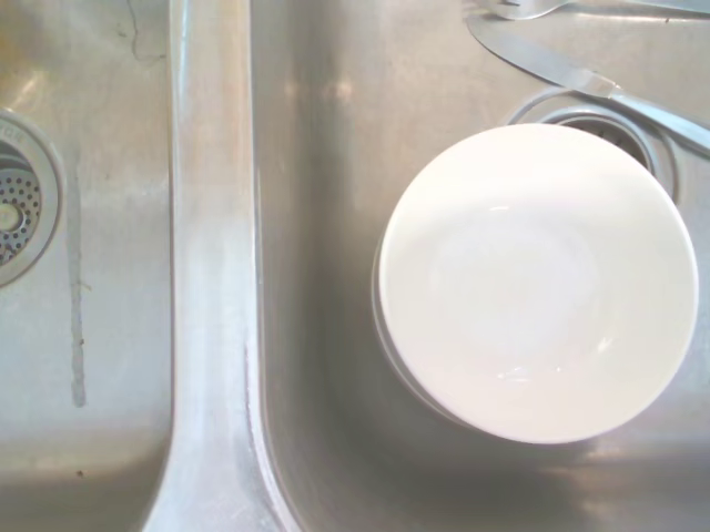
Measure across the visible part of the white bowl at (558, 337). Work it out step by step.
True size ~ 14.8 cm
Opposite edges: (489, 432), (588, 134)
Size in pixels = sqrt((588 - 489)**2 + (432 - 134)**2) = 314 px
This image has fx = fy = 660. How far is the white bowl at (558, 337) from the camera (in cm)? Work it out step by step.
Distance = focal length * true size / size in pixels = 660 * 14.8 / 314 = 31.1 cm
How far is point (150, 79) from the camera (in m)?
0.439
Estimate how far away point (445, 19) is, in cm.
43.5
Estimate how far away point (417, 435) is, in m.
0.419
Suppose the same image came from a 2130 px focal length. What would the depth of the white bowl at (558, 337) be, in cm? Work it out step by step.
Distance = focal length * true size / size in pixels = 2130 * 14.8 / 314 = 100.4 cm
